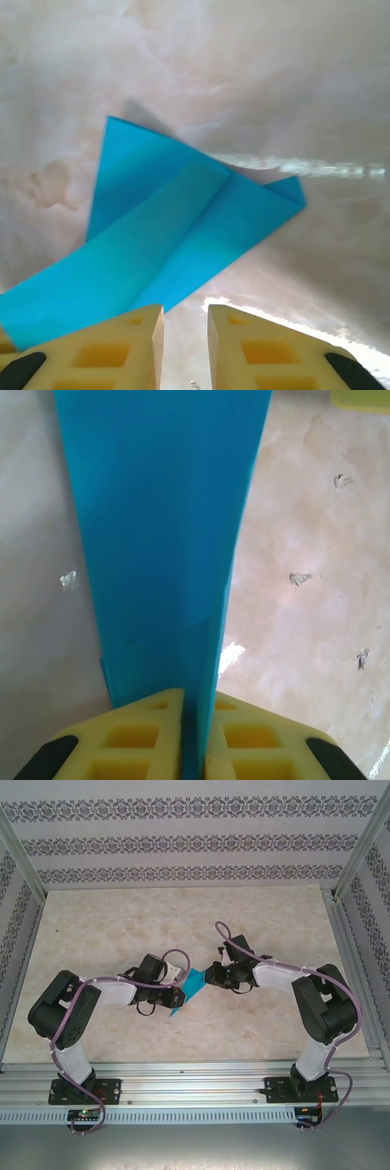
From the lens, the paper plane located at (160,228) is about 12.2 cm away.
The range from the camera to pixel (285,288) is 11.0 cm.
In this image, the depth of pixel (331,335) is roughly 10.3 cm.
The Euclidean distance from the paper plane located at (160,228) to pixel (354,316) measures 7.1 cm.
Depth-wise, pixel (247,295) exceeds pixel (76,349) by 5.3 cm.
